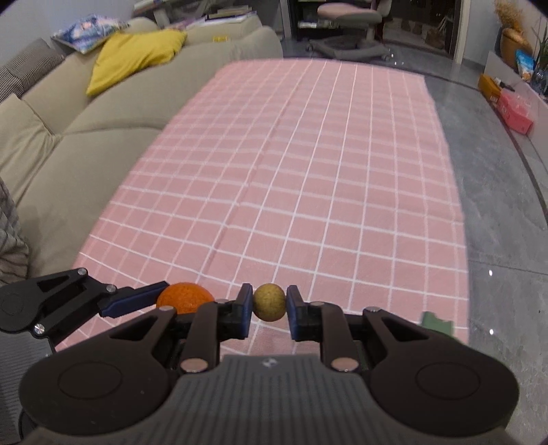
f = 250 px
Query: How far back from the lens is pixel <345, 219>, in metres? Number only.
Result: 0.336
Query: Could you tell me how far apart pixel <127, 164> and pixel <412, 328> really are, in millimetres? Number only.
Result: 609
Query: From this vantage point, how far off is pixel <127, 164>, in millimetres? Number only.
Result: 512
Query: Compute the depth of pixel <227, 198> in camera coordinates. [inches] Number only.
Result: 15.2
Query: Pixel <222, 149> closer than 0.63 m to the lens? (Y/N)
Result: Y.
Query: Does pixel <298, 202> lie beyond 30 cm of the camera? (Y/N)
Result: Y.
